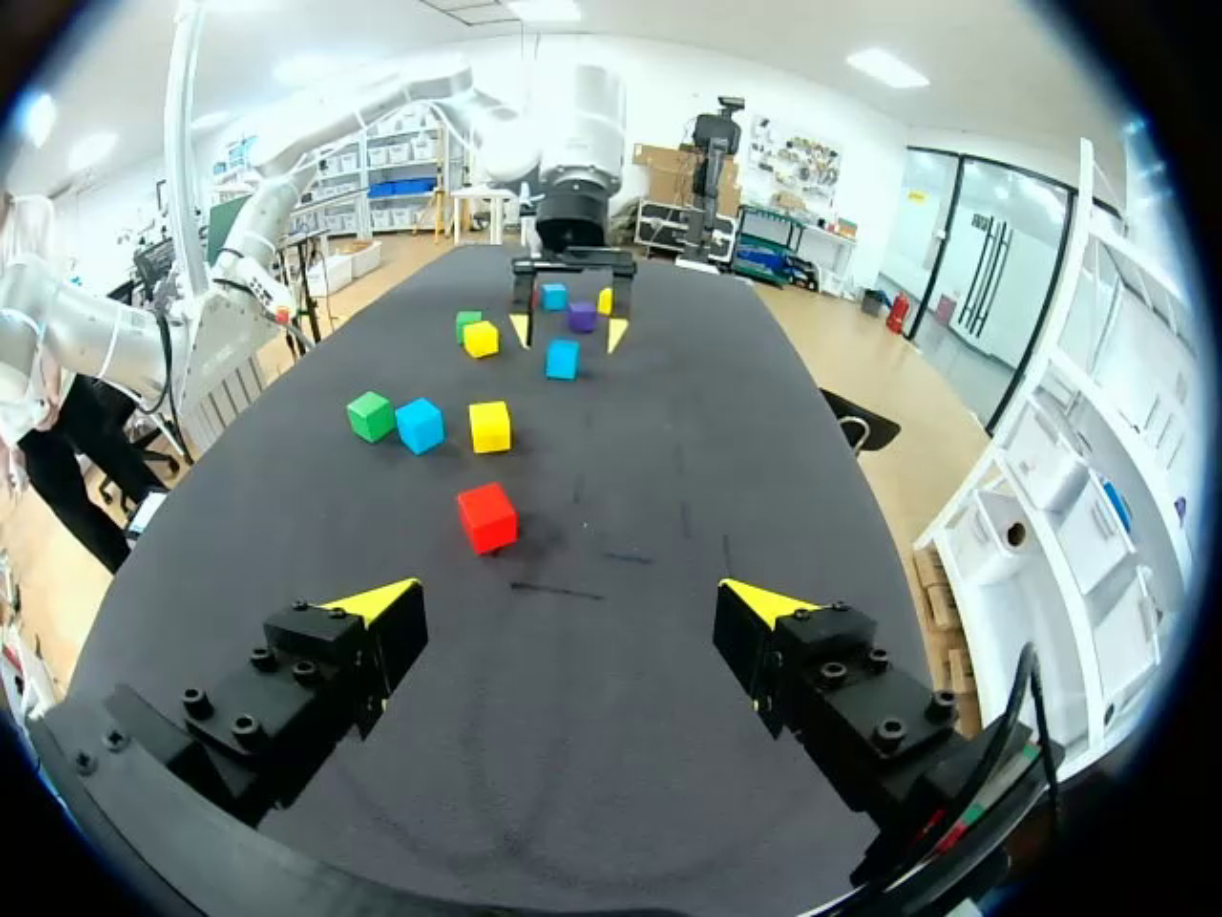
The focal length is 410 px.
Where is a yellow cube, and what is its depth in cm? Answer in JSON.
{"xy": [489, 419], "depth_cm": 31.7}
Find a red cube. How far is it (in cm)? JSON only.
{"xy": [489, 516], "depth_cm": 24.4}
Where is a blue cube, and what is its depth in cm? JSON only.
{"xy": [422, 428], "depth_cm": 30.9}
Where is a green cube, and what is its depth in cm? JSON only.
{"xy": [371, 415], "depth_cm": 30.9}
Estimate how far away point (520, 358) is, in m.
0.452
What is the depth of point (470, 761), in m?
0.154
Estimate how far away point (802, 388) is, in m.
0.473
